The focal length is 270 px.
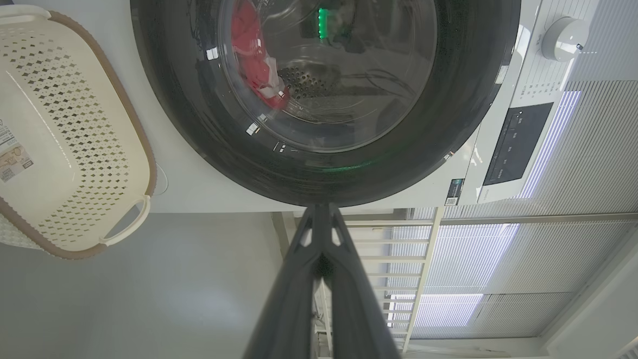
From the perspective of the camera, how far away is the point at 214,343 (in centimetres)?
90.2

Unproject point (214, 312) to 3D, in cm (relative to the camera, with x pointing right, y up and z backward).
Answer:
(-35.6, -45.1, -90.6)

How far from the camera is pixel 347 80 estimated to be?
0.434m

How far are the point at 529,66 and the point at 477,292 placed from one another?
6.617 feet

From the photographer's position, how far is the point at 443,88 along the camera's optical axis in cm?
34.8

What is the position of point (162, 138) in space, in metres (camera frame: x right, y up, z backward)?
(-0.275, 0.072, -0.454)

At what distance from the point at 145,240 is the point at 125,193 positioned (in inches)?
8.85

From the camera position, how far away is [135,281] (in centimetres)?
57.6

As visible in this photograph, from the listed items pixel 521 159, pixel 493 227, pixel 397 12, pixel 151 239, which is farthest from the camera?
pixel 493 227

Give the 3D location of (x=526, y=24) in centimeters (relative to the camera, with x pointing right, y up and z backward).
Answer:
(27.0, 20.1, -31.6)

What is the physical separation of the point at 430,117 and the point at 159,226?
0.663m

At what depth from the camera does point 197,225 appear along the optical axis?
82.8 cm

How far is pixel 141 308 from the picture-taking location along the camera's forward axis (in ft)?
1.938

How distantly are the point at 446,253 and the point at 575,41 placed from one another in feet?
5.363

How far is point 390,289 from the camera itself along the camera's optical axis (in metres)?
1.932

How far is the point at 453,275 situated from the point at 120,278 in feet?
6.292

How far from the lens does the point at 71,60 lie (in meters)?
0.351

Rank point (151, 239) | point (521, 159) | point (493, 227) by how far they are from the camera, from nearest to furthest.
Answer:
1. point (521, 159)
2. point (151, 239)
3. point (493, 227)

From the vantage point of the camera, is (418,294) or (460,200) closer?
(460,200)

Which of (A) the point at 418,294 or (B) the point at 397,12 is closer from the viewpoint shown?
(B) the point at 397,12

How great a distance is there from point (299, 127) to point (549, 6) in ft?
1.251

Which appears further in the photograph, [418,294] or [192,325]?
[418,294]

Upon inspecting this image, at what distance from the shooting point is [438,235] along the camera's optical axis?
1.653m
